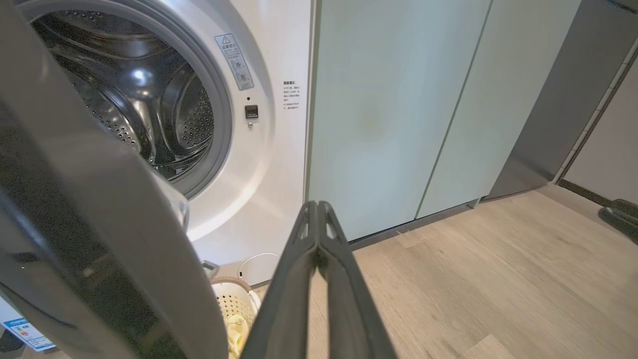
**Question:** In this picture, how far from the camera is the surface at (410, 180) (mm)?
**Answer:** 693 millimeters.

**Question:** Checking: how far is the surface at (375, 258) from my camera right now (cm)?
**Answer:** 77.5 centimeters.

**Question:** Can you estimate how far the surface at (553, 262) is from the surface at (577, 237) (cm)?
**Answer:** 26.9 centimeters.

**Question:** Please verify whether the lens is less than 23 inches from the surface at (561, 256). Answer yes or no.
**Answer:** No.

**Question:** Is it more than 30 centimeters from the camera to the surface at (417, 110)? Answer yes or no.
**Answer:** Yes.

